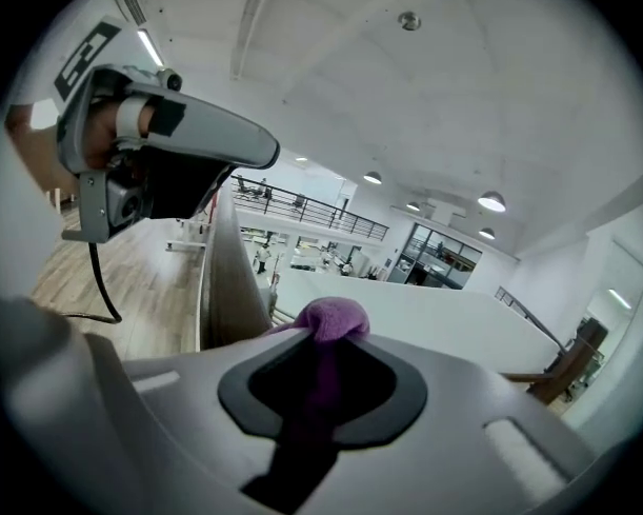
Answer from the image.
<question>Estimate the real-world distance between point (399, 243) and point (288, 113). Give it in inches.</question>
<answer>281.3 inches</answer>
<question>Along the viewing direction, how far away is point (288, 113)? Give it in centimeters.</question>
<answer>314.7 centimeters</answer>
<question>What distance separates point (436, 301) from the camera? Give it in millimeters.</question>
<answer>1176 millimeters</answer>
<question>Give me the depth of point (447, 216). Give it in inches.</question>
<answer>173.9 inches</answer>
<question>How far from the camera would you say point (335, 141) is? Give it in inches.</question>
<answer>163.3 inches</answer>
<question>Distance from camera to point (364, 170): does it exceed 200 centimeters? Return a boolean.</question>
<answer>true</answer>
